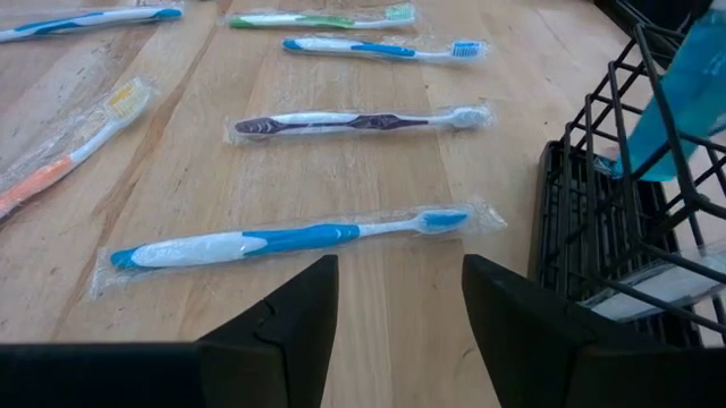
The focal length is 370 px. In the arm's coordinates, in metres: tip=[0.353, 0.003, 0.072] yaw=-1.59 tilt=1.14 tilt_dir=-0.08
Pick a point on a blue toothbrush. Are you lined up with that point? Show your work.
Blue toothbrush: at (222, 247)
Where the gripper would land, going straight down: (367, 365)
Error right in the picture ≈ -0.075 m
Error up in the picture ≈ 0.050 m
Picture right, in the arm's axes = (cos(yaw), sin(yaw)) = (cos(-1.59), sin(-1.59)) = (-0.019, -1.000)
Picture up, in the arm's axes = (-sin(yaw), cos(yaw)) = (1.000, -0.019)
Move = error right × picture right + error up × picture up = -0.075 × (-0.019, -1.000) + 0.050 × (1.000, -0.019) = (0.051, 0.074) m
New position = tip + move = (0.353, 0.003) + (0.051, 0.074) = (0.404, 0.077) m
Length of the move = √(0.051² + 0.074²) = 0.090 m
Lined up (within 0.02 m)? 0.090 ≥ 0.02, so no
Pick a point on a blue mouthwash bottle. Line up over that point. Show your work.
Blue mouthwash bottle: at (694, 79)
Where the gripper would land, going straight down: (367, 365)
Error right in the picture ≈ 0.127 m
Error up in the picture ≈ 0.085 m
Picture right, in the arm's axes = (cos(yaw), sin(yaw)) = (cos(-1.59), sin(-1.59)) = (-0.019, -1.000)
Picture up, in the arm's axes = (-sin(yaw), cos(yaw)) = (1.000, -0.019)
Move = error right × picture right + error up × picture up = 0.127 × (-0.019, -1.000) + 0.085 × (1.000, -0.019) = (0.083, -0.129) m
New position = tip + move = (0.353, 0.003) + (0.083, -0.129) = (0.436, -0.126) m
Length of the move = √(0.083² + (-0.129)²) = 0.153 m
Already lined up (within 0.02 m)? 0.153 ≥ 0.02, so no
